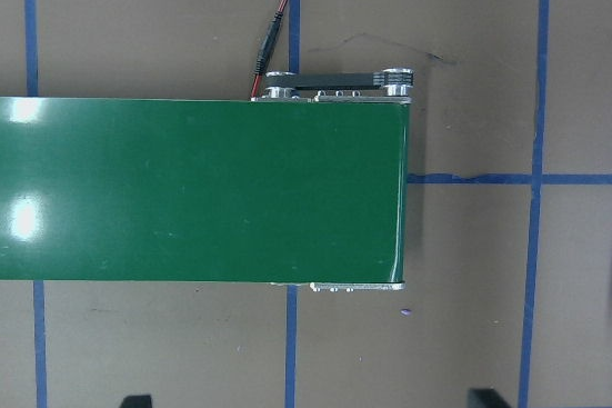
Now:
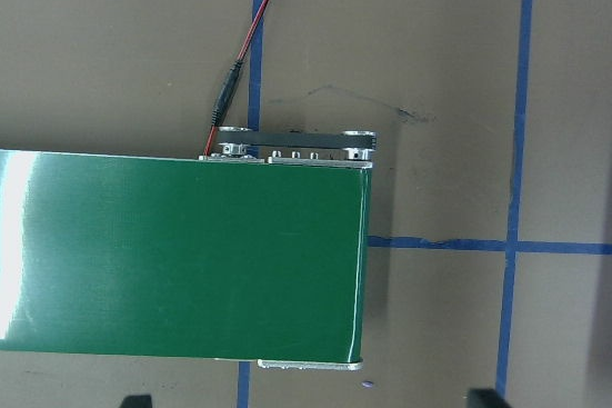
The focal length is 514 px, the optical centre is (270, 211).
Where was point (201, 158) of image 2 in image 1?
[253, 99]
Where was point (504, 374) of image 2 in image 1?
[532, 298]
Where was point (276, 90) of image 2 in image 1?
[313, 40]
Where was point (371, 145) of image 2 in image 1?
[408, 81]
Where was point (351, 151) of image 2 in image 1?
[390, 88]
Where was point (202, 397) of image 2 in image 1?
[254, 328]
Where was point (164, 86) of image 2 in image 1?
[210, 39]
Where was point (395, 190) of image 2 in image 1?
[427, 130]
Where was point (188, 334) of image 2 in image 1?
[246, 260]
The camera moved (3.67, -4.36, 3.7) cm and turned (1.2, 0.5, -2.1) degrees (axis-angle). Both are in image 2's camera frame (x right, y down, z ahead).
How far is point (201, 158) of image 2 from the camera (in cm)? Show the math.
In image 1: (253, 99)
Lens distortion: small
Corrected for the turn = (253, 99) rotated by (-1.2, -0.5, 2.1) degrees = (252, 110)
Shift in x = 252 - 201 = 51 px
Pixels from centre = 252 - 270 = -18 px
Depth = (focal length * move right - pixels from centre * move ahead) / shift = (514 * 3.67 - (-18) * 3.7) / 51 = (1886.38 - (-66.6)) / 51 = 1952.98 / 51 = 38.3 cm
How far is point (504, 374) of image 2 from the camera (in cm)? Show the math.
In image 1: (532, 298)
Lens distortion: small
Corrected for the turn = (532, 298) rotated by (-1.2, -0.5, 2.1) degrees = (524, 318)
Shift in y = 318 - 374 = -56 px
Pixels from centre = 318 - 211 = 107 px
Depth = (focal length * move down - pixels from centre * move ahead) / shift = (514 * (-4.36) - 107 * 3.7) / (-56) = (-2241.04 - 395.9) / (-56) = -2636.94 / (-56) = 47.1 cm
